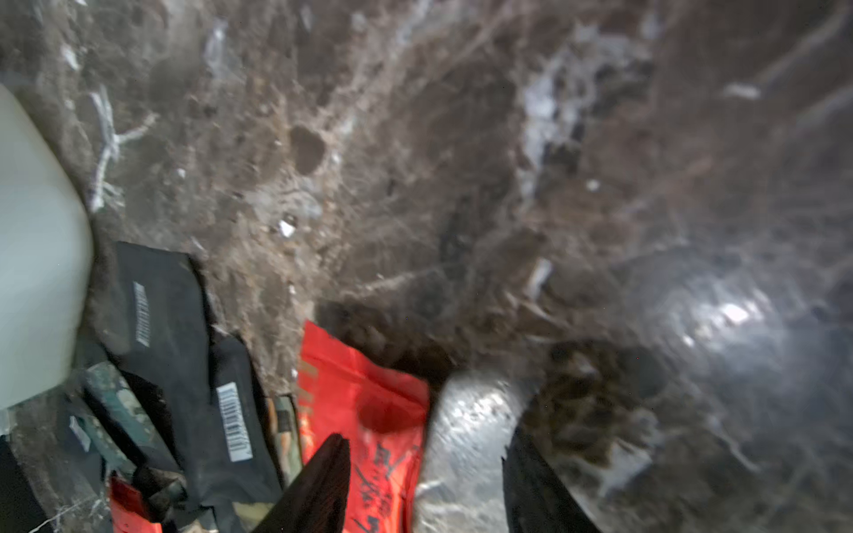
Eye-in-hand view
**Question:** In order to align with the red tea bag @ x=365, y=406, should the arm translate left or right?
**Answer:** Left.

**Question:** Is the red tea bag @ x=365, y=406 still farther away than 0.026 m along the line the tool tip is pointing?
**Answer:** No.

